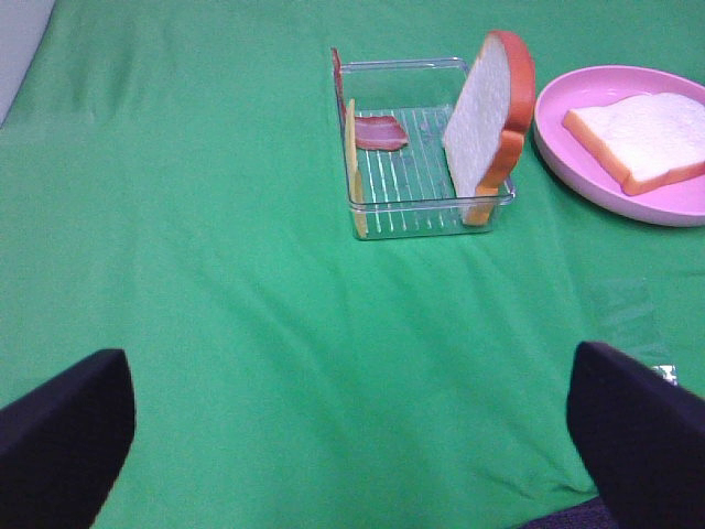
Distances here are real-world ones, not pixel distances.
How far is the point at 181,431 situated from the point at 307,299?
0.128 meters

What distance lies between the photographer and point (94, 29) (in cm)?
65.2

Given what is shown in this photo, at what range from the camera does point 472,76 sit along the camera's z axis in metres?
0.463

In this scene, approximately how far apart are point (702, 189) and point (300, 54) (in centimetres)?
43.2

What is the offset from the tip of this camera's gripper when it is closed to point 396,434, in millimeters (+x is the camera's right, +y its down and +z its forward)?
(30, 96, 238)

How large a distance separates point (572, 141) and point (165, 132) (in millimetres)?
399

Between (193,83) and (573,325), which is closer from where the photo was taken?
(573,325)

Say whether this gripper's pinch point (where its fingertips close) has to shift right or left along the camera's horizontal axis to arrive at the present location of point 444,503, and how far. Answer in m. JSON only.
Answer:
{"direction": "right", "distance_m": 0.057}

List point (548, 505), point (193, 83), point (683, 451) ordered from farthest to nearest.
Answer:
point (193, 83) → point (548, 505) → point (683, 451)

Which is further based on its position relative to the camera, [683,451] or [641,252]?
[641,252]

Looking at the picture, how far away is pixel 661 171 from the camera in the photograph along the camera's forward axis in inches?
18.82

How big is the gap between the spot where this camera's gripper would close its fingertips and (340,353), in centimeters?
27.8

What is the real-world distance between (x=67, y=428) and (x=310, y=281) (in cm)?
33.8

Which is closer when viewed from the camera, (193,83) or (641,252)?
(641,252)

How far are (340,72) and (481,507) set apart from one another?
398mm

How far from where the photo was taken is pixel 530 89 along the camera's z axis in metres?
0.384

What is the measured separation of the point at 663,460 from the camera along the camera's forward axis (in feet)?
0.295

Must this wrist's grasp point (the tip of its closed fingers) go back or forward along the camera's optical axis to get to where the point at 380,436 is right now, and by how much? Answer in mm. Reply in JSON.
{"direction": "forward", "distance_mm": 236}

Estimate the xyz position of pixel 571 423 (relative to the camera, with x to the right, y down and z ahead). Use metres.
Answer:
(0.049, 0.041, 0.122)

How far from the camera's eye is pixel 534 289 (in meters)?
0.431

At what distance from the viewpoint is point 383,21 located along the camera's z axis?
2.218 feet

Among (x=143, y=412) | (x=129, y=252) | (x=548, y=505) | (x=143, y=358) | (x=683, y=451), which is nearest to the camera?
(x=683, y=451)

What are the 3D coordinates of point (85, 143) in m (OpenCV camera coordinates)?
(-0.255, -0.093, 0.528)

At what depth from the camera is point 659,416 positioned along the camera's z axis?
0.091 m

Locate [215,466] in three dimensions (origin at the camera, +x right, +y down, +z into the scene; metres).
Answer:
(-0.085, 0.142, 0.344)

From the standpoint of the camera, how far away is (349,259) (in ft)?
1.466

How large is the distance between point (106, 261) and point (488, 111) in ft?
1.069
